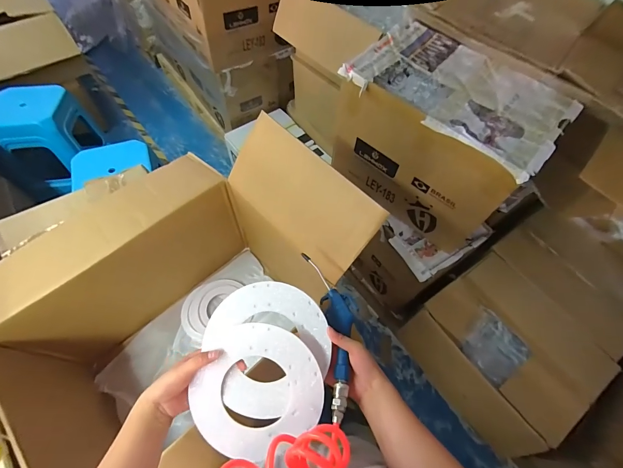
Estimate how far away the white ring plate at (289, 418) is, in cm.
45.5
